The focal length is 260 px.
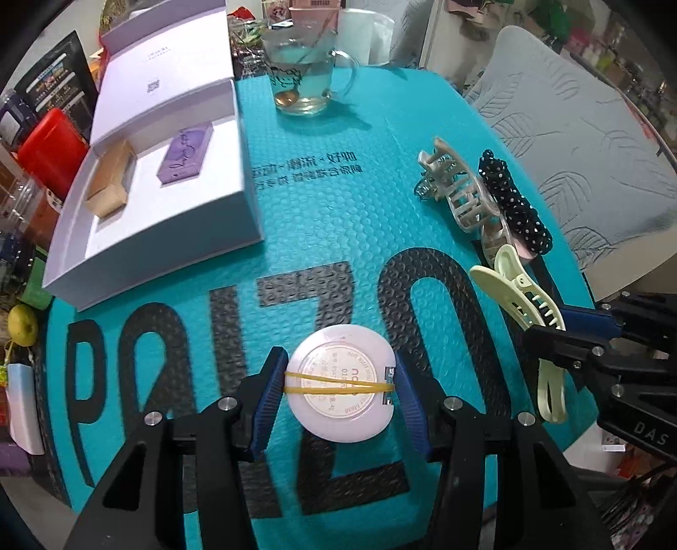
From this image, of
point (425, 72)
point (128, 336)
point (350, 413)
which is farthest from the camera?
point (425, 72)

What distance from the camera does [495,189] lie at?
0.547 feet

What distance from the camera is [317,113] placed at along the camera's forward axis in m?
0.271

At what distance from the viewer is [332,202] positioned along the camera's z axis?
213 mm

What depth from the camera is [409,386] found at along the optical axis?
89 mm

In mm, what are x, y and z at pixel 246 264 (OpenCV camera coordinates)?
(-70, -17, 190)

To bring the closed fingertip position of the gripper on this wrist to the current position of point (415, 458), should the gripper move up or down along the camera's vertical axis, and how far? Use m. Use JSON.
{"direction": "down", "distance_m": 0.079}

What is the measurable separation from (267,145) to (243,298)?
0.570 ft

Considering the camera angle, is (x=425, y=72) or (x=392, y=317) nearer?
(x=392, y=317)

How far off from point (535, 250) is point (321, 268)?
183mm

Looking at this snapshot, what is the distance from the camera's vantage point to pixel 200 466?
0.048m

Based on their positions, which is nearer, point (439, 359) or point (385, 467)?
point (385, 467)

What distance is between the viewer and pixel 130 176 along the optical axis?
222 millimetres

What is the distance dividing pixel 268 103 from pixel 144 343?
322 millimetres

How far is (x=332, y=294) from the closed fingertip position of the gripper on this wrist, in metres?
0.060

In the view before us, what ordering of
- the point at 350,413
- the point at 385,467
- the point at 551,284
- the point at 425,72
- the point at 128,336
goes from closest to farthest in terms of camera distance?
the point at 350,413, the point at 385,467, the point at 128,336, the point at 551,284, the point at 425,72

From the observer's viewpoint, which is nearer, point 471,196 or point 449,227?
point 471,196

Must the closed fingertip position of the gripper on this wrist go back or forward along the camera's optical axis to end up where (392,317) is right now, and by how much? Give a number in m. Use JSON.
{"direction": "forward", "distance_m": 0.048}

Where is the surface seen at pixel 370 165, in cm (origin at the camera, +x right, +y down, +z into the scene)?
(3.3, -11.9, 23.4)

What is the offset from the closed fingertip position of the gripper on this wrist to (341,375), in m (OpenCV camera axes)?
(0.002, 0.004, -0.021)

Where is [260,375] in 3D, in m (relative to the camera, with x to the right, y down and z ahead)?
(-0.030, 0.035, 0.094)

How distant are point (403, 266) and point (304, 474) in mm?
164

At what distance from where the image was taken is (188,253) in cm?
17.5

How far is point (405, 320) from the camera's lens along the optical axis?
0.583ft

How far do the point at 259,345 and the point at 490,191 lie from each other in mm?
210

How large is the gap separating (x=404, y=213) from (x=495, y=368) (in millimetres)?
148

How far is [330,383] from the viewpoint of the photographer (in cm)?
10.8
